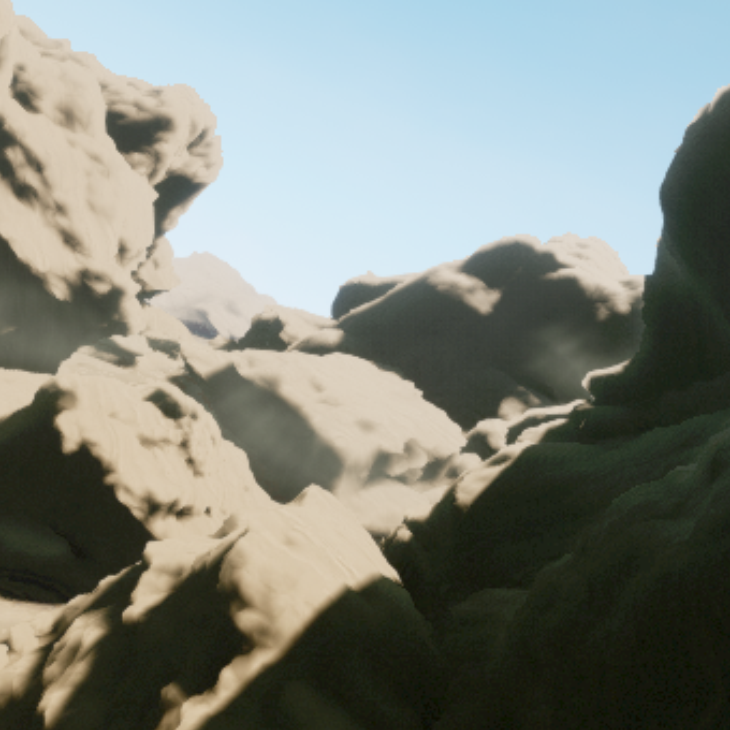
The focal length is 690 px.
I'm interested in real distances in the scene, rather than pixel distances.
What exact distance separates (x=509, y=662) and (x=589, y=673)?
21.8ft

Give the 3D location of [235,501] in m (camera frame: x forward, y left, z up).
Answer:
(52.06, 10.19, -10.24)

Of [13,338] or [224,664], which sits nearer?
[224,664]

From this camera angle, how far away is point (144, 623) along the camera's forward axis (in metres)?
28.2

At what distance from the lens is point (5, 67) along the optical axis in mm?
62739

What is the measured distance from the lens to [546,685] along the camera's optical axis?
1919cm

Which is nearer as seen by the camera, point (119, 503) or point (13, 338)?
point (119, 503)

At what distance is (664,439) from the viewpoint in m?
36.6

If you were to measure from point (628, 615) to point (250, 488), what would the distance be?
141ft

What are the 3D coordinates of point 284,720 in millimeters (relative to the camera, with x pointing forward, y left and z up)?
(23281, 2840, -11650)

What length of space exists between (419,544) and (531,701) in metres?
21.9

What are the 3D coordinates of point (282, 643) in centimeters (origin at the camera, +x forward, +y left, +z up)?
(2566, 322, -1011)

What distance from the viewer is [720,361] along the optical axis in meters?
43.8

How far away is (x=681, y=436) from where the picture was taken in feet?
116

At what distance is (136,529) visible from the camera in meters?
41.5

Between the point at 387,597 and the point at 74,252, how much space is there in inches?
2446

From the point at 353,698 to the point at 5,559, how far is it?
24.0 meters

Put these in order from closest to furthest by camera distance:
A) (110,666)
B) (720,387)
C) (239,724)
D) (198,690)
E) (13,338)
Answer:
(239,724) < (198,690) < (110,666) < (720,387) < (13,338)

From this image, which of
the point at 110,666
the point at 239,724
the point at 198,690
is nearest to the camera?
the point at 239,724

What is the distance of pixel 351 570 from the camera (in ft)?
97.3

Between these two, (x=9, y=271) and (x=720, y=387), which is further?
(x=9, y=271)

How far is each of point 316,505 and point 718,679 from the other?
24485 millimetres

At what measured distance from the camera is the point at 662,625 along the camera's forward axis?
1464 cm
